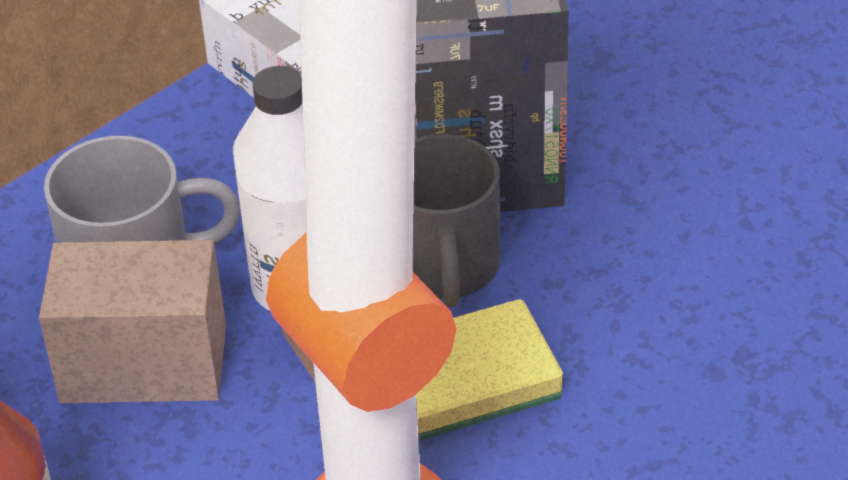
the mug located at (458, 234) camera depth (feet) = 4.2
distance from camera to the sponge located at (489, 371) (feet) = 4.1
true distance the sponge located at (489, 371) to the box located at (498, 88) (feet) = 0.6
